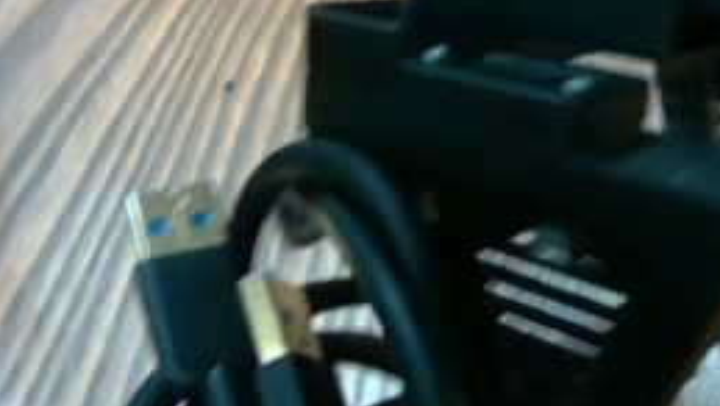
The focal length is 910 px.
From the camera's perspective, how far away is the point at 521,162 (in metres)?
0.11

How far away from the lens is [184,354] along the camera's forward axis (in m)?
0.14

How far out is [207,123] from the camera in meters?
0.29

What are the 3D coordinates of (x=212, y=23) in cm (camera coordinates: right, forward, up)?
(-5.1, 33.2, 6.4)

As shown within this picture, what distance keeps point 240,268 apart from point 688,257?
71 millimetres

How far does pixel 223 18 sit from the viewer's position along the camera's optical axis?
1.094 feet

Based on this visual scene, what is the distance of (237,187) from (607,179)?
0.18 metres

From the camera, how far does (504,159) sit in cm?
10.8

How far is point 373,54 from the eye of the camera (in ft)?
0.39

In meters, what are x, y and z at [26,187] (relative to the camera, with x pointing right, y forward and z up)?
(-0.093, 0.268, 0.004)

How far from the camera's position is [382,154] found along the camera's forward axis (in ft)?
0.40

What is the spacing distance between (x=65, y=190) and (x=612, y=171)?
0.20 m

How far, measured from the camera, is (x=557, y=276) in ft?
0.37

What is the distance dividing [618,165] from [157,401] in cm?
8.0

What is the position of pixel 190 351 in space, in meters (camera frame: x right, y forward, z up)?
(-0.024, 0.135, -0.022)

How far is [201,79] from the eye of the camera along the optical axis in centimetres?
30.7

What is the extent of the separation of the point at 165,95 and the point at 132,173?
3.8cm

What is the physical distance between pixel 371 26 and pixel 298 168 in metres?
0.02
